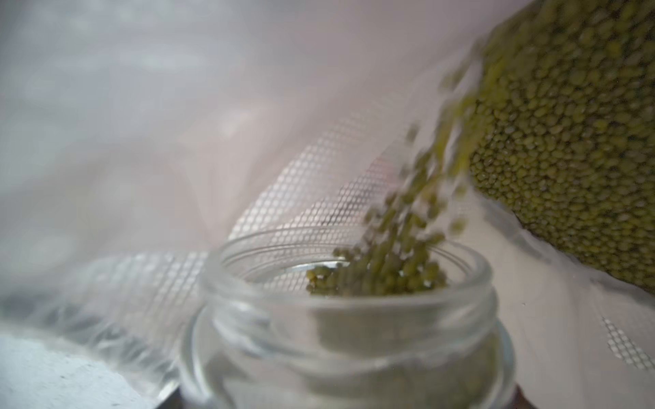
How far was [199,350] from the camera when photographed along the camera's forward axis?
0.193 feet

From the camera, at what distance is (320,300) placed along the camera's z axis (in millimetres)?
68
